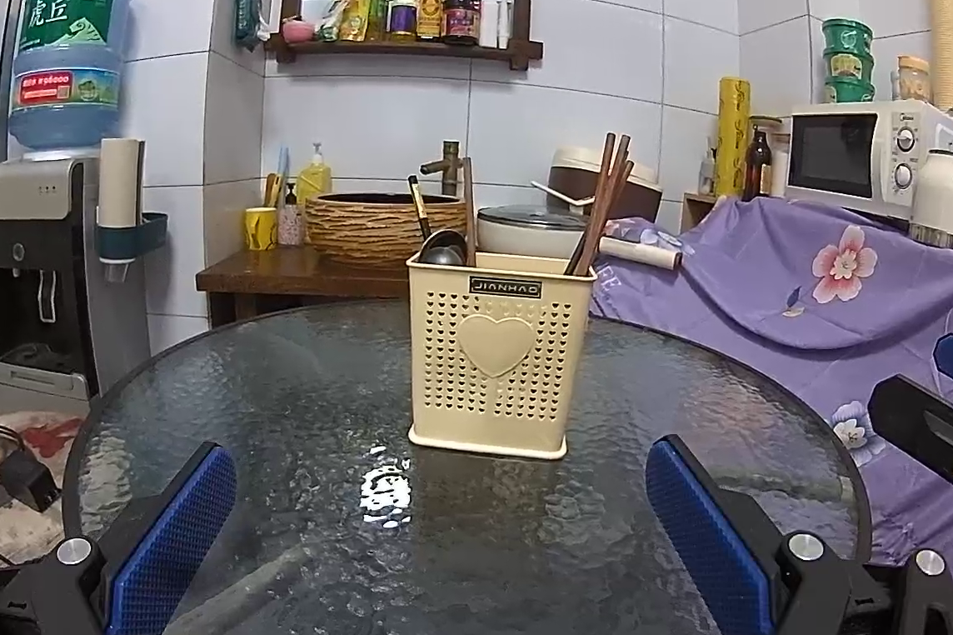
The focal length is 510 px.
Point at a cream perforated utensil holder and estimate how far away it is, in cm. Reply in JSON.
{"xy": [496, 330], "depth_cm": 38.4}
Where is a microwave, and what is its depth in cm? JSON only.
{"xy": [857, 157], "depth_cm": 81.0}
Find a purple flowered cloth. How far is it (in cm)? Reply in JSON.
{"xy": [820, 296], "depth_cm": 79.0}
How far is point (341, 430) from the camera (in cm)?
44.1
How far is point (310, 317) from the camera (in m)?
0.757
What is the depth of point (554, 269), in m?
0.431
